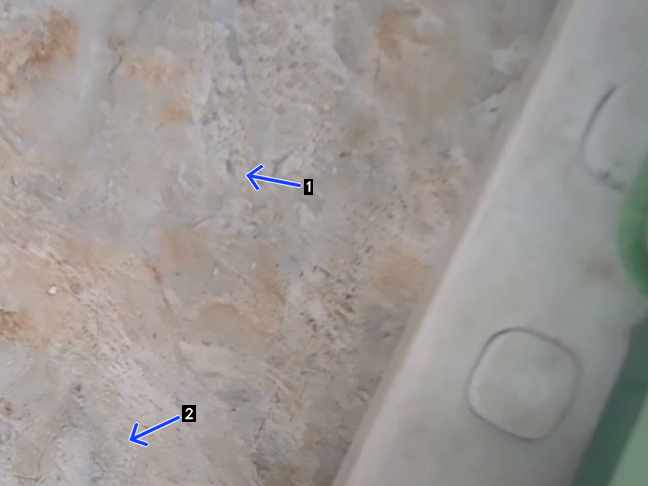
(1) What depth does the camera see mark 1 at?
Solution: Approx. 15.8 cm
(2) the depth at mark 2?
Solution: Approx. 14.4 cm
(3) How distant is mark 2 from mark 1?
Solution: Approx. 6.2 cm
